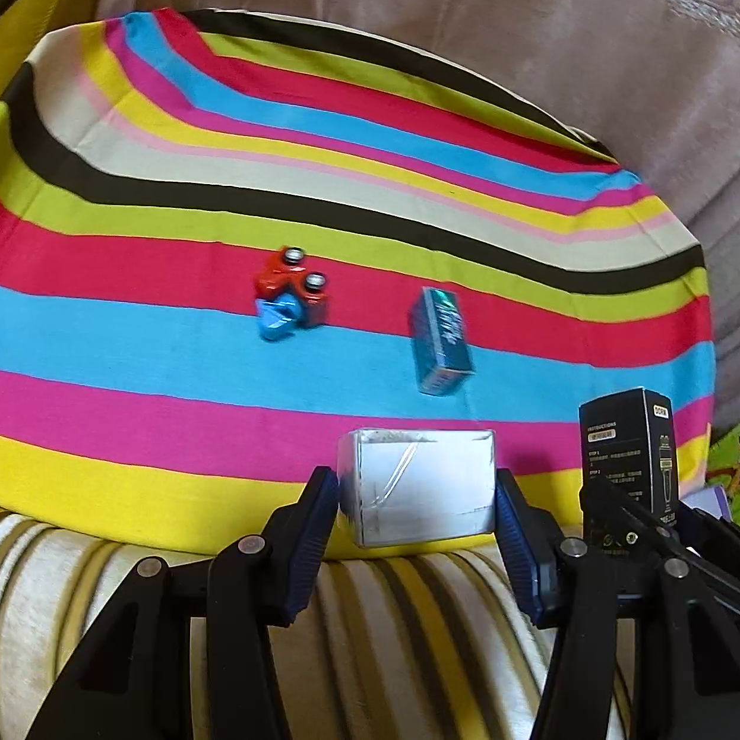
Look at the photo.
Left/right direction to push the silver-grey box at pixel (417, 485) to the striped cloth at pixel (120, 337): left.
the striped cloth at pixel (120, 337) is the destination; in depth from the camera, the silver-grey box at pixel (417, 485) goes farther
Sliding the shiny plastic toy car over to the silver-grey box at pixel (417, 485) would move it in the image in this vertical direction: down.
